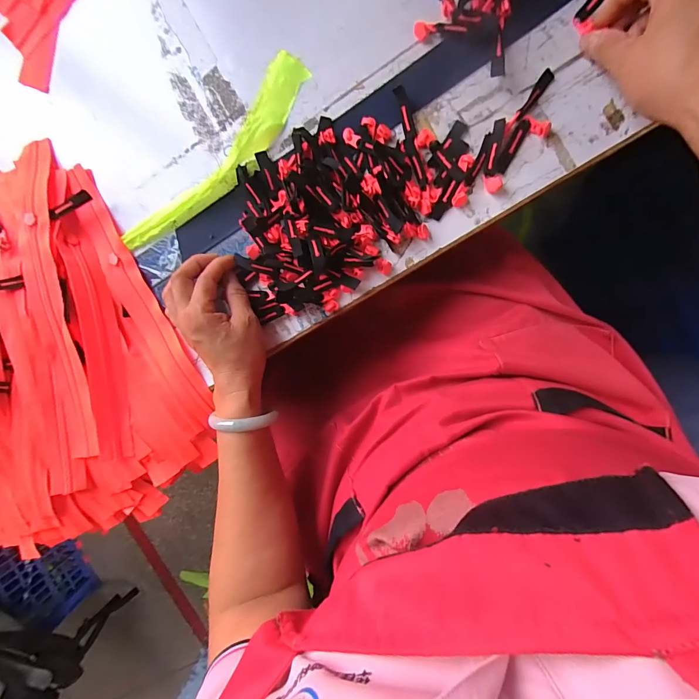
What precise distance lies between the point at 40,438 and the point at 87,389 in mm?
73

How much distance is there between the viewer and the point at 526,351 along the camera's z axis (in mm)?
354

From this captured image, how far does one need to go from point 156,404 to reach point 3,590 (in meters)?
1.221

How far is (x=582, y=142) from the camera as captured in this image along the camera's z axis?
321 mm

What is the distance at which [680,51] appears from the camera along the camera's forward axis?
23.9 cm

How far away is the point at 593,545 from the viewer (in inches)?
6.35

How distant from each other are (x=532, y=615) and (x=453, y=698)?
47 mm

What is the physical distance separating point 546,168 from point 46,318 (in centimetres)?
51.5

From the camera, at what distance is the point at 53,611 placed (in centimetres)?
115.5

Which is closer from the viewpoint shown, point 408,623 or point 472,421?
point 408,623

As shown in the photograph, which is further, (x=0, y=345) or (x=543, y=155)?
(x=0, y=345)

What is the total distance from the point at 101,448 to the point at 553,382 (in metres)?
0.475

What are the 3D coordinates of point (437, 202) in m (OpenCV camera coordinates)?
(0.085, -0.141, 0.338)

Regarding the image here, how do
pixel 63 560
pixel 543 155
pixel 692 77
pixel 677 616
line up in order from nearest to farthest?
pixel 677 616 < pixel 692 77 < pixel 543 155 < pixel 63 560

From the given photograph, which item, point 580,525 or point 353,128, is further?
point 353,128

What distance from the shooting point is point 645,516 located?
166mm

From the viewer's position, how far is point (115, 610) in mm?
1208

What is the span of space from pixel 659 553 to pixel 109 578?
1.701 m

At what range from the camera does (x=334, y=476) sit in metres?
0.386

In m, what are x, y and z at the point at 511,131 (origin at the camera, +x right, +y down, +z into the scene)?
(0.148, -0.200, 0.323)

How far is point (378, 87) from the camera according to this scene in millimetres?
339

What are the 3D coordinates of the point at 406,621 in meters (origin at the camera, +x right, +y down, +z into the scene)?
(0.030, 0.142, 0.184)

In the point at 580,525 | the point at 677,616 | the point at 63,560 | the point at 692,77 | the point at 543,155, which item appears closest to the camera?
the point at 677,616
